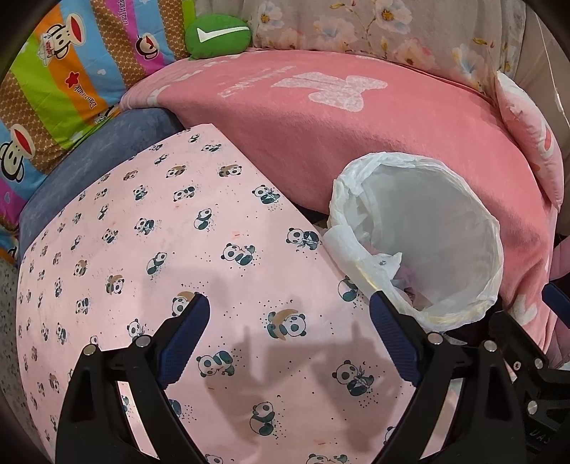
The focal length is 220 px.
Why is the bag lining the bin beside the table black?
The bag lining the bin is actually white, not black.
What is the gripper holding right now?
Nothing
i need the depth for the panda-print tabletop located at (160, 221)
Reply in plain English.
About 10in.
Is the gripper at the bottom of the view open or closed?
Open
